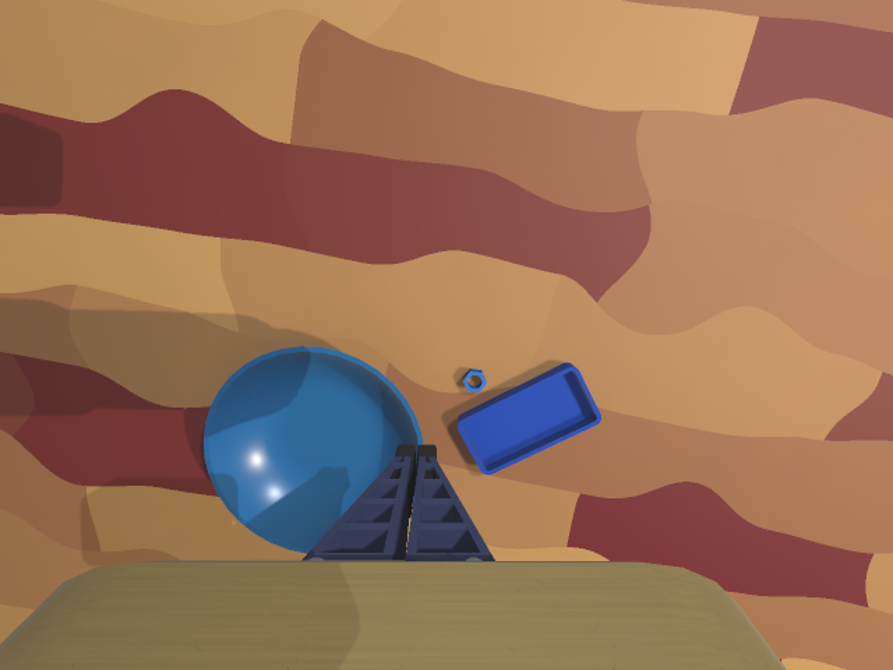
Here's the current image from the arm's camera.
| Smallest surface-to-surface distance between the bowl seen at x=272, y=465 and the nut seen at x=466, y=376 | 3.8 centimeters |
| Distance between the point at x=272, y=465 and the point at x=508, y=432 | 15.4 centimeters |
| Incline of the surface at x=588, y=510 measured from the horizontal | 0 degrees |
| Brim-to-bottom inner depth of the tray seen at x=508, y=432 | 0.8 centimeters |
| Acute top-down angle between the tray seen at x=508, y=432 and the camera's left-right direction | 28 degrees |
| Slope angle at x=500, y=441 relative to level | 0 degrees |
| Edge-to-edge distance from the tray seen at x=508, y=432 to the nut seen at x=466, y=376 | 0.9 centimeters |
